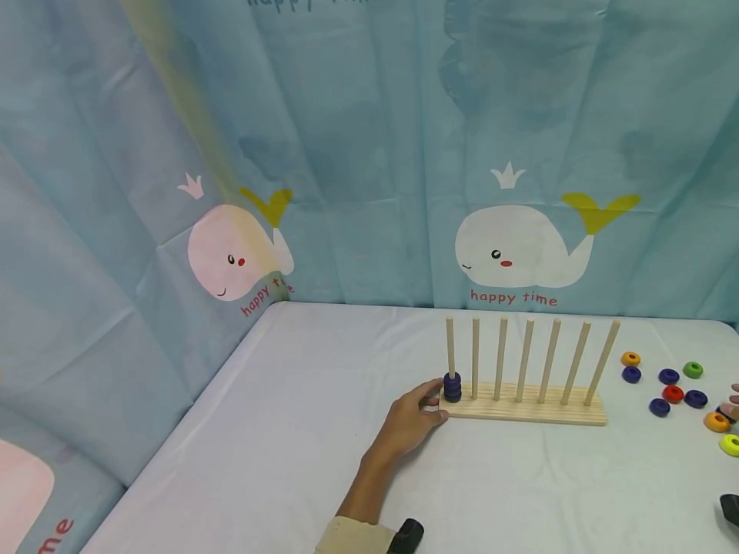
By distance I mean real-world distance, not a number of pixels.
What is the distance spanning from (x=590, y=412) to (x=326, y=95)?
689 millimetres

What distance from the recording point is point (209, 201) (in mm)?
710

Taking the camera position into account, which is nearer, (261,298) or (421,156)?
(421,156)

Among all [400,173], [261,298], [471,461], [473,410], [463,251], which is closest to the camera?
[471,461]

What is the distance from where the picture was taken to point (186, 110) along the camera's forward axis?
63.1 cm

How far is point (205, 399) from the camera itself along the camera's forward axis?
27.06 inches

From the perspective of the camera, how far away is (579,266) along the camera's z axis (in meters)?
0.632

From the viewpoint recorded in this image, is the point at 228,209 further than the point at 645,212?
Yes

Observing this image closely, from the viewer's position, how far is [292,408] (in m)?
0.645

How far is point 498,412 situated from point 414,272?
34.3 cm

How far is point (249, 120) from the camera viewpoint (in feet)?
2.007

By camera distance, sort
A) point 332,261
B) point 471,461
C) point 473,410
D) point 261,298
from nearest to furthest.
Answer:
point 471,461 < point 473,410 < point 332,261 < point 261,298

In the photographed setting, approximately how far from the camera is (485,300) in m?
0.760

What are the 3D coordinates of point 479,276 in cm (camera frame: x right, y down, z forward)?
(22.8, -0.1, 71.7)

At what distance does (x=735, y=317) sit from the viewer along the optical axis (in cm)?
62.1

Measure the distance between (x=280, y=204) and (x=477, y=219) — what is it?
1.206 ft

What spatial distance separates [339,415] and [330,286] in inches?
12.52

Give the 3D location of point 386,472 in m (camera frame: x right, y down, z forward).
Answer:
(0.023, 0.280, 0.463)

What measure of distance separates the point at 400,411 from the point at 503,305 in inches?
14.55

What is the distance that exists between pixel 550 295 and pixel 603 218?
211 mm

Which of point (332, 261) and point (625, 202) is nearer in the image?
point (625, 202)

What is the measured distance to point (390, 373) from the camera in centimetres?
67.3

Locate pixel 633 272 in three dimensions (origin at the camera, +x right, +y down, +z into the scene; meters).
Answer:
(0.507, -0.009, 0.619)
